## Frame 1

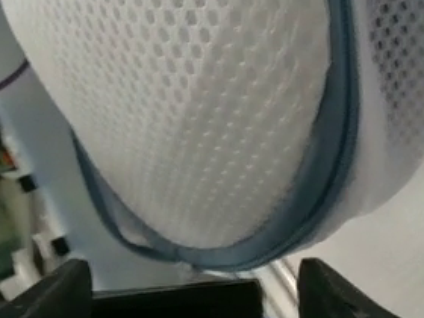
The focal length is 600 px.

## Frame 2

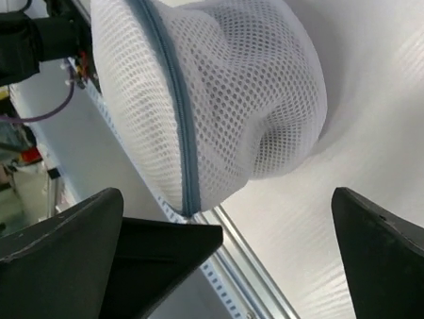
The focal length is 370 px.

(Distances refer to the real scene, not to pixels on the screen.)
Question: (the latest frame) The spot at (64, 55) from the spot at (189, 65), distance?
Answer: 452 millimetres

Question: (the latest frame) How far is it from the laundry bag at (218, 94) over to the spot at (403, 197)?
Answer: 162 millimetres

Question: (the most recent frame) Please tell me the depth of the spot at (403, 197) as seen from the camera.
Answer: 253 millimetres

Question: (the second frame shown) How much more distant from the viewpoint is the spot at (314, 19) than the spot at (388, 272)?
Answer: 162 millimetres

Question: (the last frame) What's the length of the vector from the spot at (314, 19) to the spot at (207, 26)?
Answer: 106 millimetres

